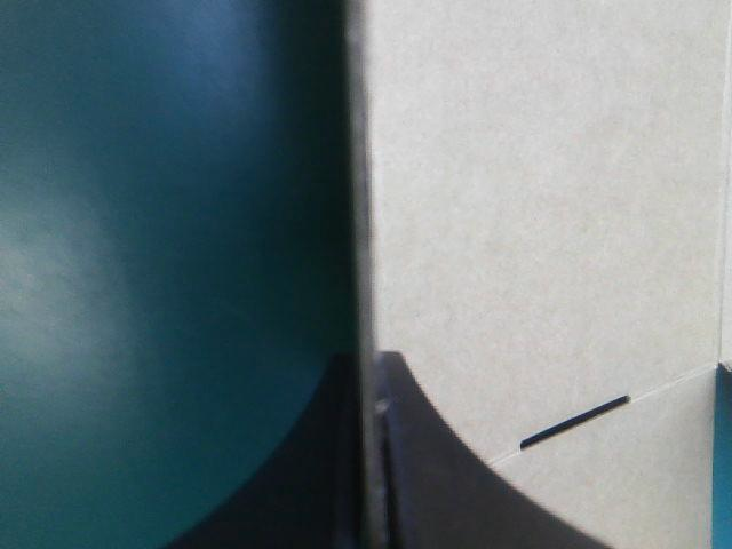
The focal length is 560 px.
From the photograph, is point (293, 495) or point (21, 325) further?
point (21, 325)

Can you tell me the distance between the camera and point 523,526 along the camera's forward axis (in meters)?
0.060

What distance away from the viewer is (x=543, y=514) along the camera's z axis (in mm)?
64

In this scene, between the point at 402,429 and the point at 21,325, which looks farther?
the point at 21,325

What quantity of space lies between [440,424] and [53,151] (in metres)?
0.168

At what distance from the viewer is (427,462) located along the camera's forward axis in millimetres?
76

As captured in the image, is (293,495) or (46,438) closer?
(293,495)

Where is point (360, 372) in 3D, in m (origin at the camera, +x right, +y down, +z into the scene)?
(0.000, 0.024, 0.106)

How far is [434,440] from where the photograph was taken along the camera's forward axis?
0.082 meters

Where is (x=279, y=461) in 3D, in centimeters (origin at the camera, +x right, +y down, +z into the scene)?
(-1.1, 3.0, 7.8)

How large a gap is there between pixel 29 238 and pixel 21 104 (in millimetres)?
45

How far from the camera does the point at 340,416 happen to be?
8.9cm

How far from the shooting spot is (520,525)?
61 mm

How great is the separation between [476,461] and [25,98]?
0.185 metres

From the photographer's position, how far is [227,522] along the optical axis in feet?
0.209

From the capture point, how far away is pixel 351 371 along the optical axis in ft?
0.346

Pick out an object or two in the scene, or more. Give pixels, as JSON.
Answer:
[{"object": "box floor", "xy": [538, 229]}]
